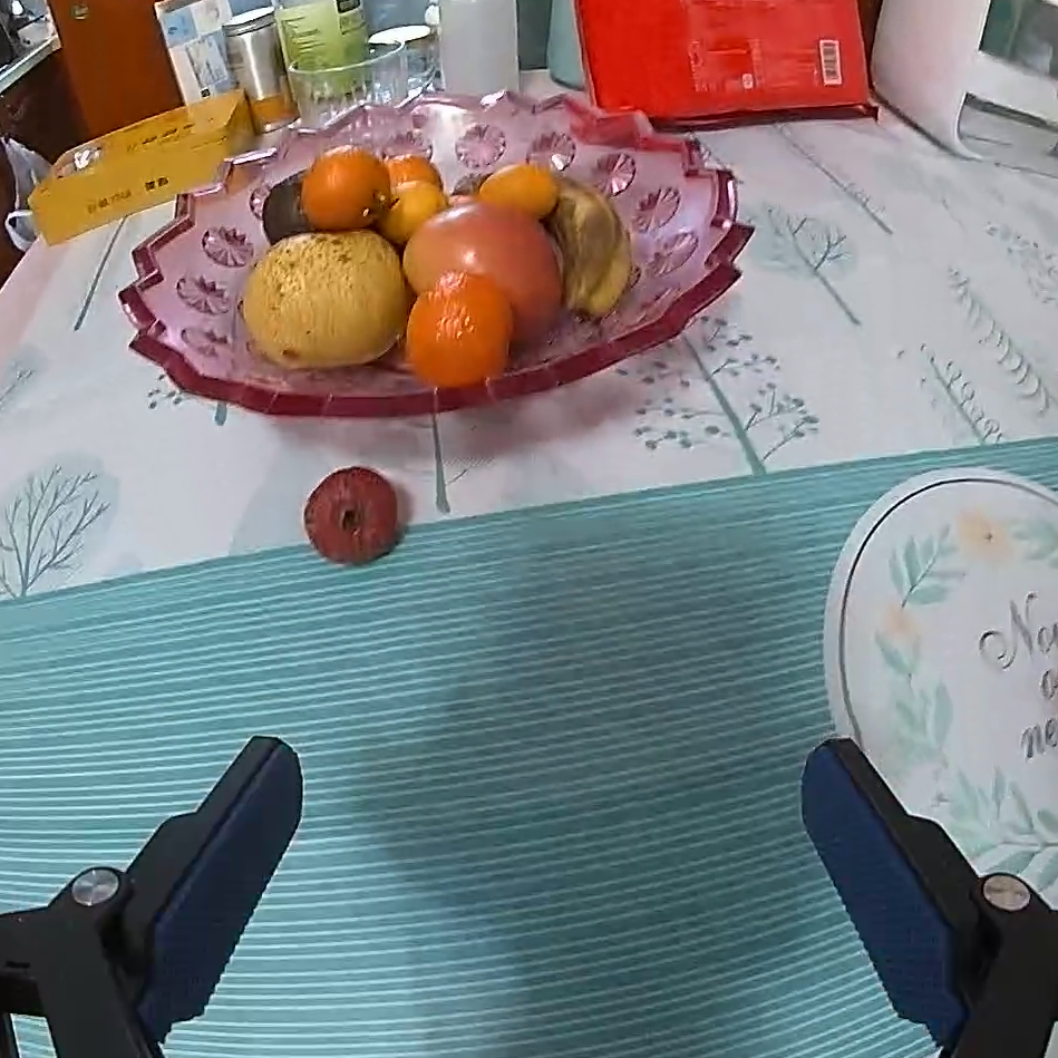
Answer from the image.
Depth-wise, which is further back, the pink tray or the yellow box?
the yellow box
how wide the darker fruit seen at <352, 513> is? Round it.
3 cm
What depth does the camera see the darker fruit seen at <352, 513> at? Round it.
23 cm
